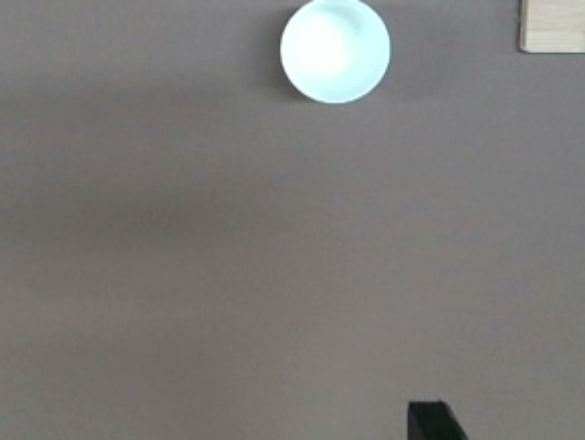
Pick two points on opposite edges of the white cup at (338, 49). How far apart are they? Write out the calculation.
Actual size ≈ 7.9 cm
Endpoints: (281, 49), (390, 49)
Size in pixels = 390 - 281 = 109 px
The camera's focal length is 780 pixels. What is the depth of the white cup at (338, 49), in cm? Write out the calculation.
Depth = focal length × actual size / size in pixels = 780 × 7.9 / 109 = 56.5 cm
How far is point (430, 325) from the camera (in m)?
0.675
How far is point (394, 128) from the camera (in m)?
0.644
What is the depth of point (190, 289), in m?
0.685
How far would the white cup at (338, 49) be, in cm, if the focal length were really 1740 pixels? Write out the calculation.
Depth = focal length × actual size / size in pixels = 1740 × 7.9 / 109 = 126.1 cm
